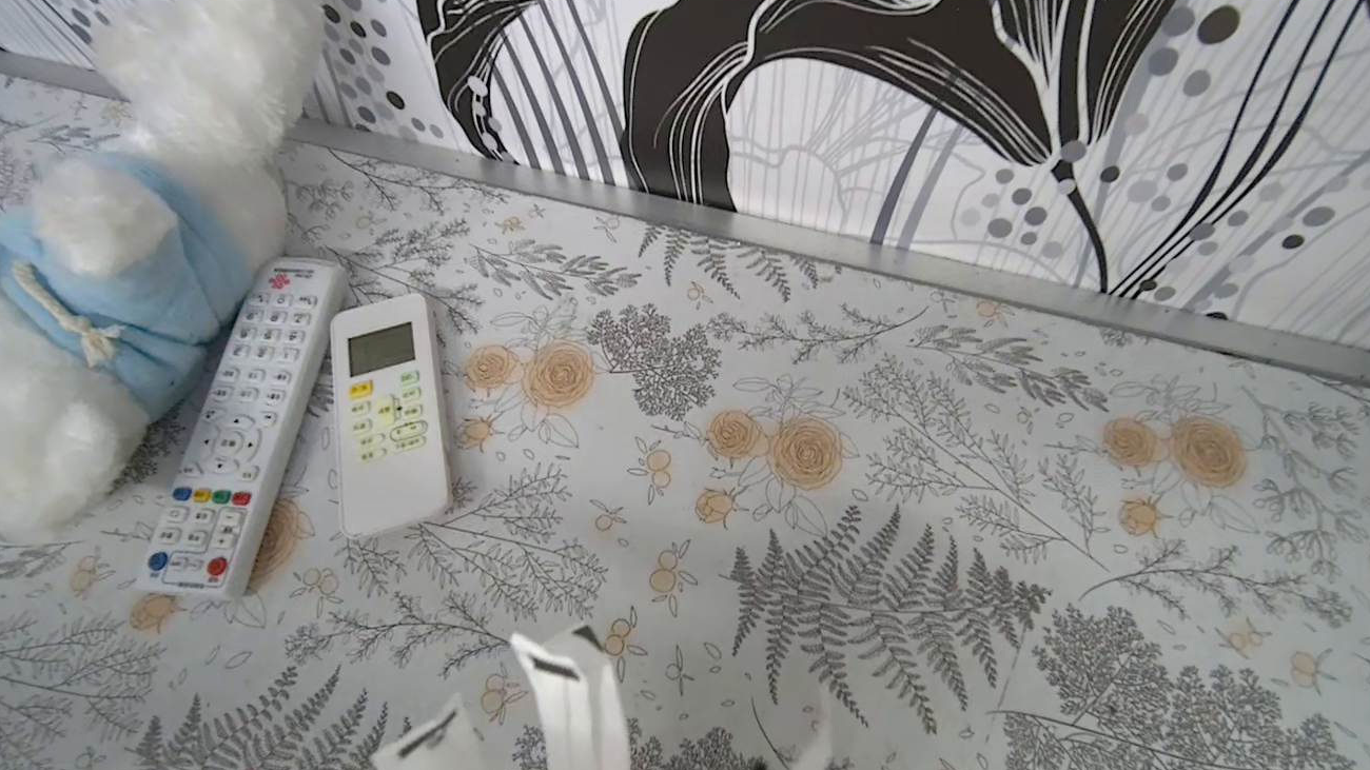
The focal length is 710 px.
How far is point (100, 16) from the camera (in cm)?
48.6
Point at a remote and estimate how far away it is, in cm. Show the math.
Location: (204, 534)
Endpoints: (188, 594), (300, 258)
Apparent size = √((300 - 188)² + (594 - 258)²) = 354 px
Physical size ≈ 17.8 cm
Distance = focal length × physical size / apparent size = 710 × 17.8 / 354 = 35.7 cm
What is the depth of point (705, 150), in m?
0.439
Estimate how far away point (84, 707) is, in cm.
33.7
